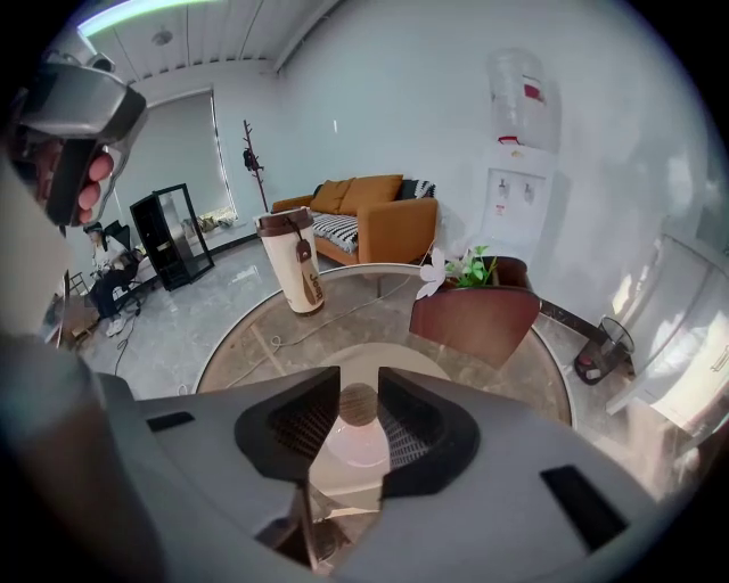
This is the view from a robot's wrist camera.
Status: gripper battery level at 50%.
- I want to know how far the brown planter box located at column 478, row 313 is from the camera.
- 177mm
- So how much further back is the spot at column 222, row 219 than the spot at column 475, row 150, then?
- 1375mm
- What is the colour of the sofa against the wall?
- Brownish orange
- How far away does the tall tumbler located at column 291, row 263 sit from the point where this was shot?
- 247mm
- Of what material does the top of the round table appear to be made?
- The tabletop appears to be made of transparent glass.
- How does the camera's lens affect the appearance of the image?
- The image shows strong fisheye distortion, with curved lines and dark corners.
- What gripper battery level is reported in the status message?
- 50%
